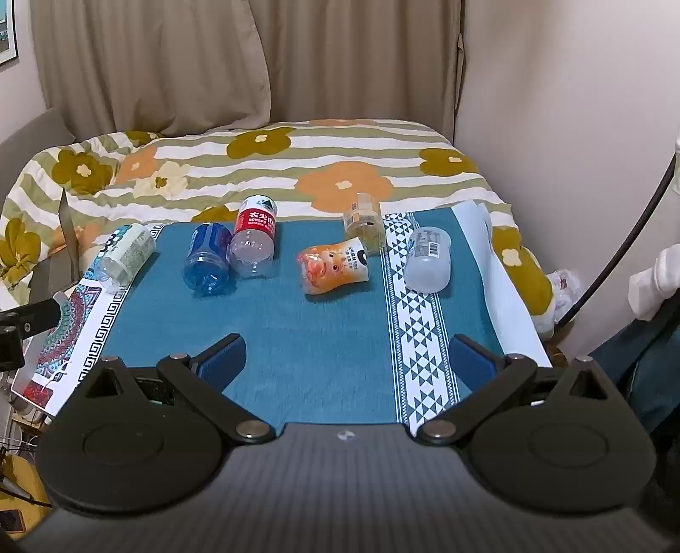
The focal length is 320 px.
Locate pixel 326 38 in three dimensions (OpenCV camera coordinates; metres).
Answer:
(-0.083, -1.017, 1.162)

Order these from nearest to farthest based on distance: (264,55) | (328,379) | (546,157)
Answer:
(328,379) < (546,157) < (264,55)

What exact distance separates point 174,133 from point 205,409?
1760 mm

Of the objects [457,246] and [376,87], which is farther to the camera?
[376,87]

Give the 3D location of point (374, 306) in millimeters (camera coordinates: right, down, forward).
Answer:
(38, 52, 398)

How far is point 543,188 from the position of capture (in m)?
0.824

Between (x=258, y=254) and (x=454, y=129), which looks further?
(x=454, y=129)

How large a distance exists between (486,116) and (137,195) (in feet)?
4.491

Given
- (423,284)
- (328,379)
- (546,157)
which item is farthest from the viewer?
(546,157)

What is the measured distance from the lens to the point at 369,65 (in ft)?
4.135

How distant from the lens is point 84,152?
1.026m

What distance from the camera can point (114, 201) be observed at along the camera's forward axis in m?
0.921

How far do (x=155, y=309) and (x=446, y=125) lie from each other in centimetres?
145.0

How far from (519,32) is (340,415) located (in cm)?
118.0

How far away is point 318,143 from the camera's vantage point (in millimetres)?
1116

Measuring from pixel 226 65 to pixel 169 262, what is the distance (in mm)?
1140

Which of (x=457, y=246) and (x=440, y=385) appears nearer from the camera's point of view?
(x=440, y=385)

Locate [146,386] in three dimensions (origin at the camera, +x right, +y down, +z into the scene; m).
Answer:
(-0.056, 0.035, 0.073)

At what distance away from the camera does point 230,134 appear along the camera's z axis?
1.200 metres

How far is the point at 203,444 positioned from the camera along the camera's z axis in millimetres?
50

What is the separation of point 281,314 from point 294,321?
0.021 meters

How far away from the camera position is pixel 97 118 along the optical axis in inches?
46.12

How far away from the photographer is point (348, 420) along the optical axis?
29.2cm
